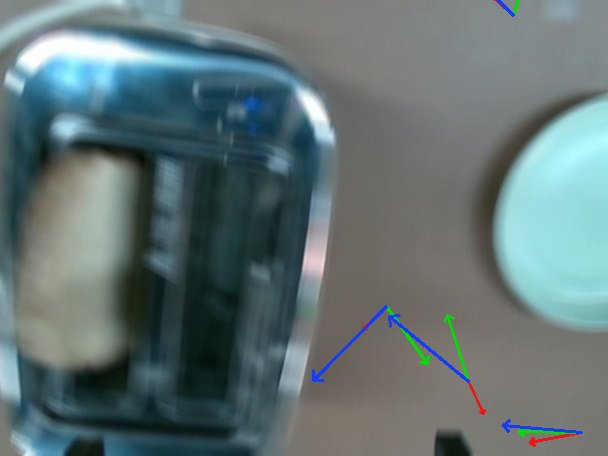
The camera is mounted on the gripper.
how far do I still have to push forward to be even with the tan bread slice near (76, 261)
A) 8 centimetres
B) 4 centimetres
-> A
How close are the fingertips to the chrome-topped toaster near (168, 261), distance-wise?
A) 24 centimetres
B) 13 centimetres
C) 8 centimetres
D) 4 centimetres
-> B
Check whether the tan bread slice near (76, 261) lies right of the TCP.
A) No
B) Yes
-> A
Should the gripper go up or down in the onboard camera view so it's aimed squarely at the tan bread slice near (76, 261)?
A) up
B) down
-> A
